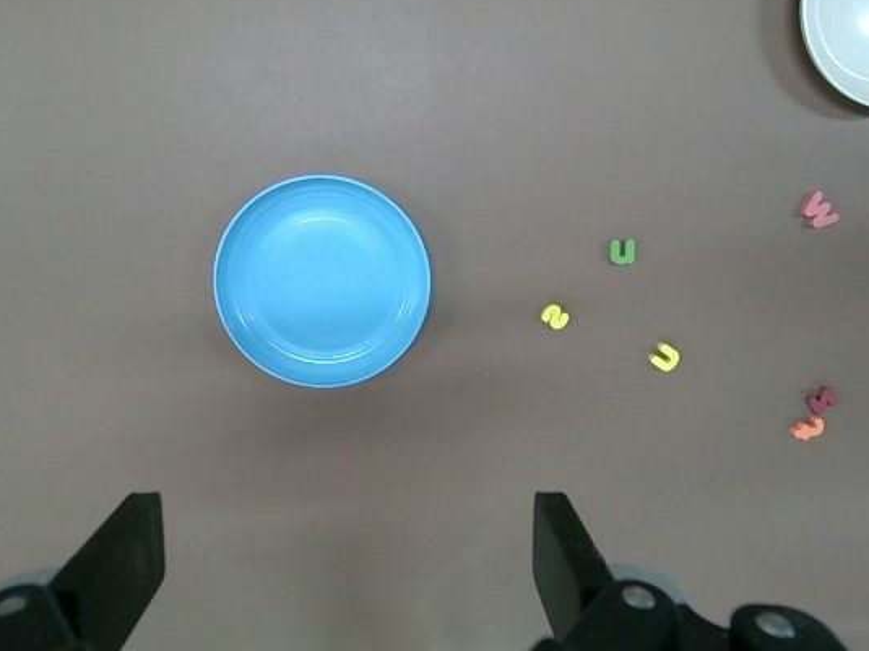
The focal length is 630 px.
(1) Lateral offset, tool tip to the blue plate at pixel (322, 276)? (in centimetres)
Solution: left: 5.4 cm
(2) Forward gap along the gripper's pointing direction between gripper tips and the blue plate at pixel (322, 276)? (in centimetres)
Solution: approx. 43.3 cm
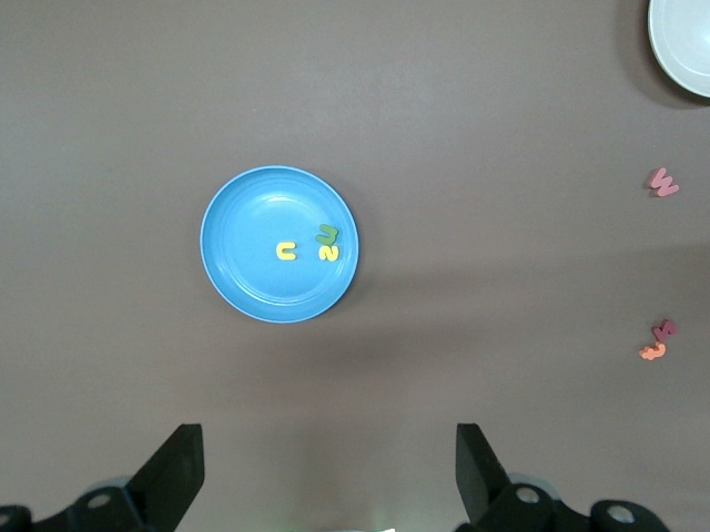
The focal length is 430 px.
(3) Lateral offset, tool tip to the blue plate at pixel (280, 246)? (in centimetres)
Solution: left: 9.0 cm
(4) Forward gap along the gripper's pointing direction between gripper tips and the blue plate at pixel (280, 246)? (in centimetres)
Solution: approx. 39.2 cm
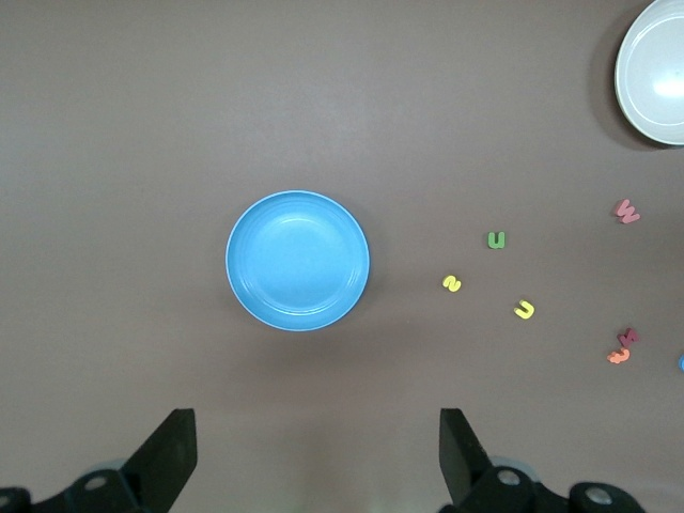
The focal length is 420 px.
(5) Lateral offset, tool tip to the blue plate at pixel (297, 259)? (in centimetres)
Solution: left: 5.8 cm
(6) Forward gap along the gripper's pointing direction between gripper tips and the blue plate at pixel (297, 259)? (in centimetres)
Solution: approx. 43.1 cm
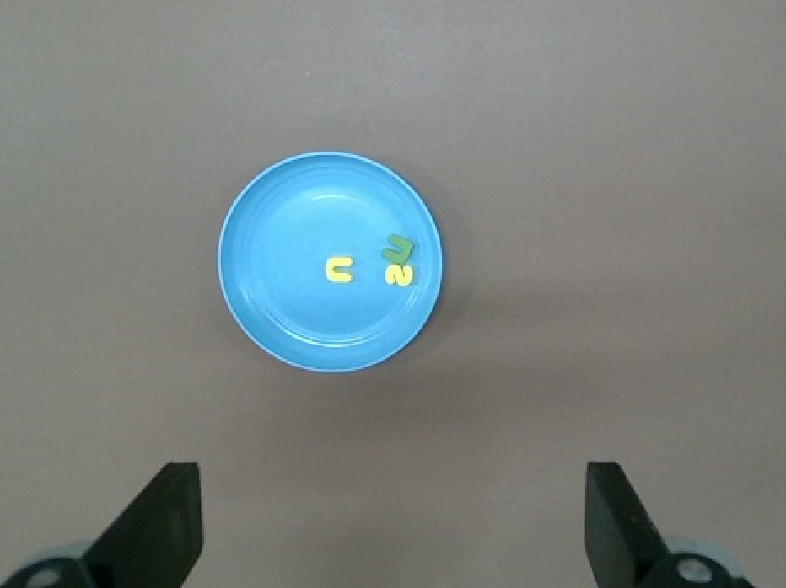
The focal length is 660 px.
(7) Lateral offset, tool tip to the blue plate at pixel (328, 243)? (in centimetres)
Solution: left: 8.9 cm
(8) Forward gap along the gripper's pointing direction between gripper tips and the blue plate at pixel (328, 243)? (in centimetres)
Solution: approx. 43.2 cm
